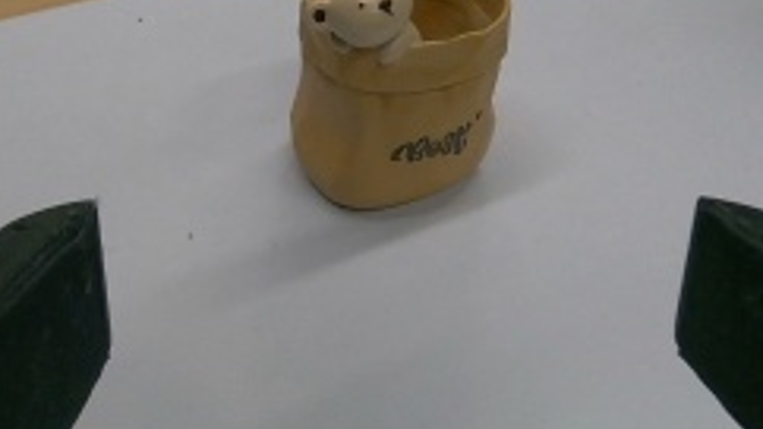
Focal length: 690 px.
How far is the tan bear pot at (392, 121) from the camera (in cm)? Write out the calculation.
Actual span ≈ 7.3 cm
Edges: (301, 73), (493, 90)
Span in the image = √((493 - 301)² + (90 - 73)²) = 193 px
Depth = focal length · actual span / span in the image = 690 · 7.3 / 193 = 26.1 cm
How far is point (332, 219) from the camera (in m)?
0.279
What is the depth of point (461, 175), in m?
0.280
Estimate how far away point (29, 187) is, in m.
0.295
